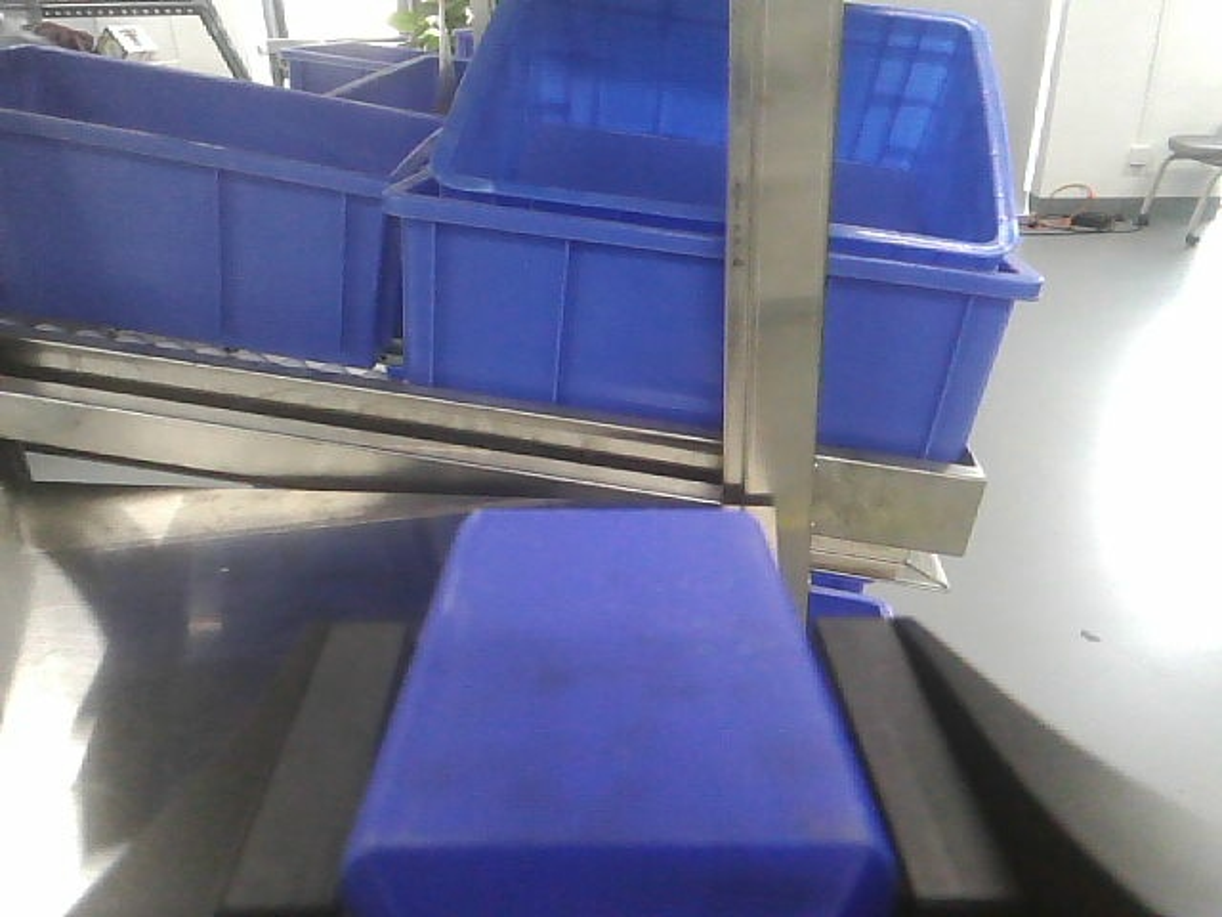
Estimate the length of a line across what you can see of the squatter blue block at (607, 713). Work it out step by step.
True size ≈ 4.1 cm
Edge pixels: (394, 713), (839, 713)
Size in the image = 839 − 394 = 445 px
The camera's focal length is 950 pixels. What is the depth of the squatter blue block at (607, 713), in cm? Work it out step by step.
Distance from the camera = focal length × true size / size in the image = 950 × 4.1 / 445 = 8.8 cm
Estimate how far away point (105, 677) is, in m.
0.514
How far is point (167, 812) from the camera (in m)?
0.085
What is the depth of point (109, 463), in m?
0.719
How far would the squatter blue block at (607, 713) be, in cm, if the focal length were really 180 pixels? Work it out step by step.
Distance from the camera = focal length × true size / size in the image = 180 × 4.1 / 445 = 1.7 cm
